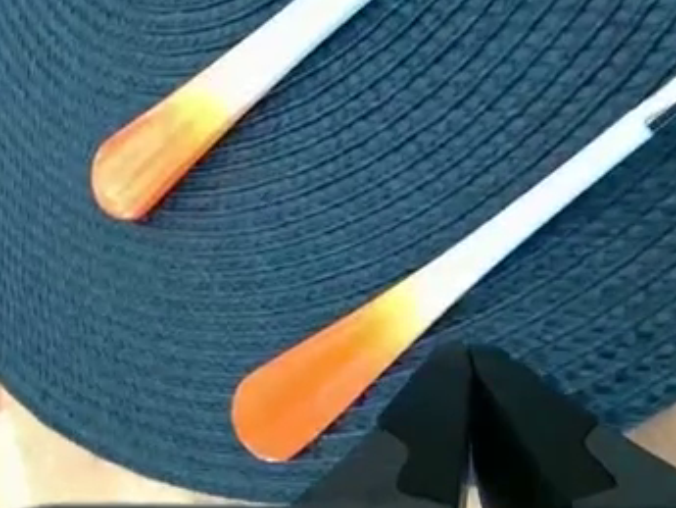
What's the depth to point (85, 228)?

7.5in

What's the distance to point (0, 138) from the camera position?

8.3in

How far off is point (379, 469) from whoever took this picture?

2.5in

Work out which of point (332, 312) and point (102, 448) is closer to the camera.

point (332, 312)

What's the spatial distance between point (0, 138) and point (332, 312)?

5.2in

camera to point (147, 418) distance pls

7.0in

